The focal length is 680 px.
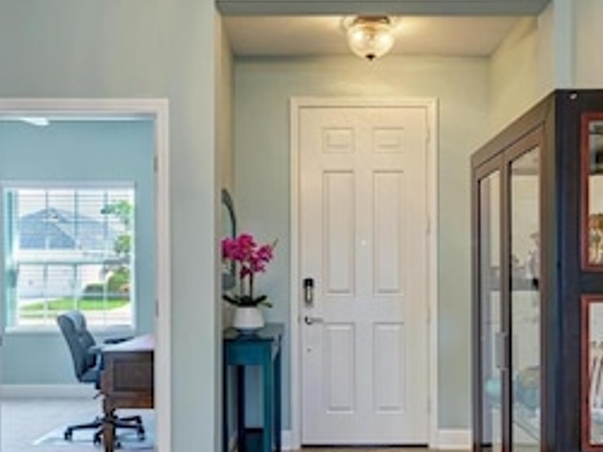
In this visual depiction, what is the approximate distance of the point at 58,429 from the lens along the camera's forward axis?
18.5 ft

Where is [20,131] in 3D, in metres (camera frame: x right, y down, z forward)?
(-2.93, -0.96, 7.36)

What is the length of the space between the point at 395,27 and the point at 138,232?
4183 millimetres

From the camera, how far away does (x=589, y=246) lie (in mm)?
1949

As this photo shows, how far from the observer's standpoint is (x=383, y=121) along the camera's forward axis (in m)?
4.84

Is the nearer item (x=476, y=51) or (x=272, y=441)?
(x=272, y=441)

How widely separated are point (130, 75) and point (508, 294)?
2.04 m

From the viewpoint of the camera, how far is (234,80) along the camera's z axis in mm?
4804

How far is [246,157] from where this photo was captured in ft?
15.9

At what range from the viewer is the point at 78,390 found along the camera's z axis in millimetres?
7157

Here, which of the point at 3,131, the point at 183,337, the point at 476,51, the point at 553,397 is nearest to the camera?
the point at 553,397

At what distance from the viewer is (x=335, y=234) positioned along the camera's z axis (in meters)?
4.77

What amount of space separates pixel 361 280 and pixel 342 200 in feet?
1.88

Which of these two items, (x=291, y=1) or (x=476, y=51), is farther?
(x=476, y=51)

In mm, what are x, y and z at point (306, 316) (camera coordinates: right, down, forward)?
(40, 642, 4715)

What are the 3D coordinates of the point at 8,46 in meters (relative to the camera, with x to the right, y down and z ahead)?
(-1.40, -0.84, 3.40)

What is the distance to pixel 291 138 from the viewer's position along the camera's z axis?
4.81 m

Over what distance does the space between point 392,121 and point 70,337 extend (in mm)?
3026

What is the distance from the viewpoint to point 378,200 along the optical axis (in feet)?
15.8

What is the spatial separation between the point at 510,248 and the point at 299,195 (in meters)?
2.44

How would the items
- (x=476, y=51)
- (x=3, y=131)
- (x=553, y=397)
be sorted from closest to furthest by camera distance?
(x=553, y=397) < (x=476, y=51) < (x=3, y=131)

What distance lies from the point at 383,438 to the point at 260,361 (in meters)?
1.49

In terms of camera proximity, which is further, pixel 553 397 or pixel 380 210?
pixel 380 210
